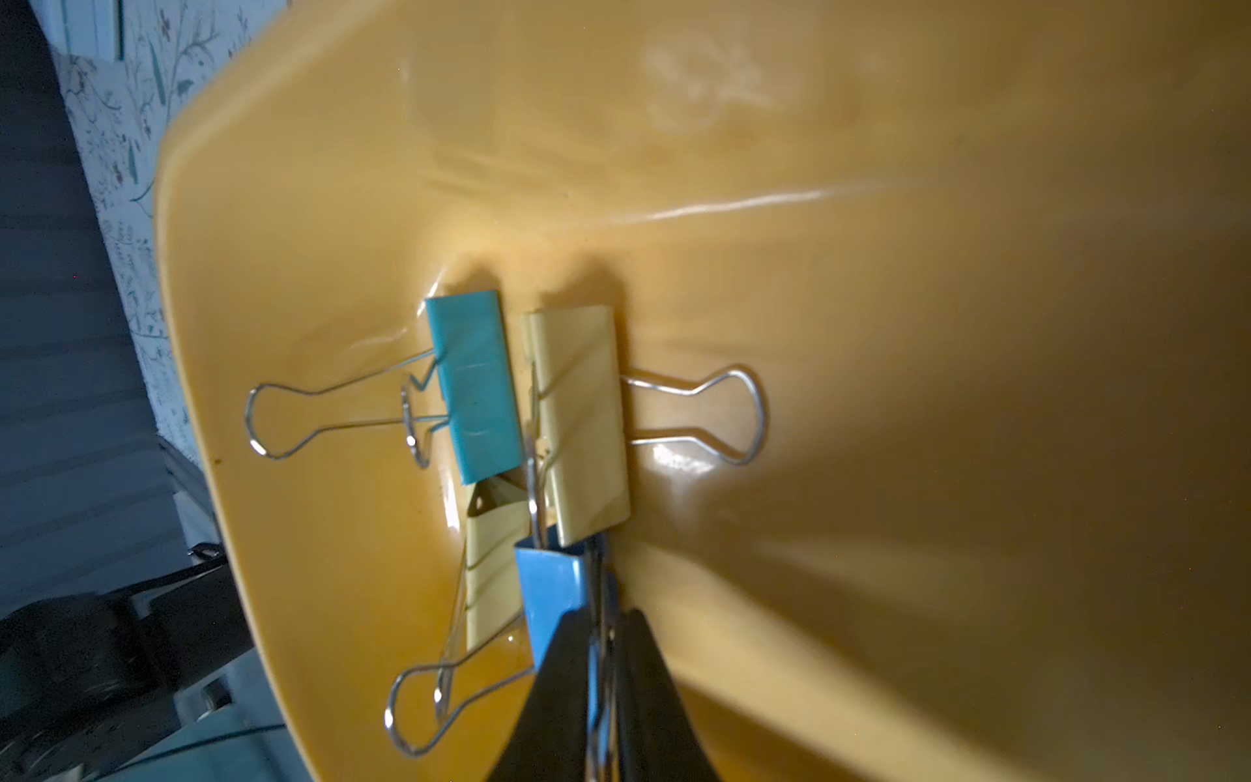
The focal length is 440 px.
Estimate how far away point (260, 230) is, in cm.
10.0
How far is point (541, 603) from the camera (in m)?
0.108
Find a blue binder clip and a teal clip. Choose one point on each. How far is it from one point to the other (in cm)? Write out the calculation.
Blue binder clip: pixel (551, 582), depth ≈ 10.5 cm
Teal clip: pixel (475, 385), depth ≈ 12.1 cm
Gap in the image plane ≈ 4.9 cm
Depth gap = 12.1 - 10.5 = 1.6 cm
Distance = √(gap in the image plane² + depth gap²) = √(4.9² + 1.6²) = 5.2 cm
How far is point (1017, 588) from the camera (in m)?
0.072
